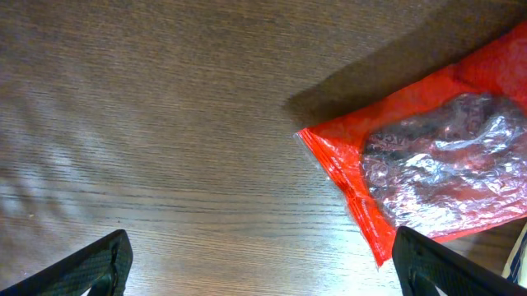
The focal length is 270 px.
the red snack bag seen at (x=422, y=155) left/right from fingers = 3.3 inches right.
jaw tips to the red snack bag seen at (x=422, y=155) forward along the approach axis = 2.1 inches.
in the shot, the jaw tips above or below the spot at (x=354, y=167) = Below.
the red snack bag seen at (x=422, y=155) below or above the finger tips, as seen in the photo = Above.
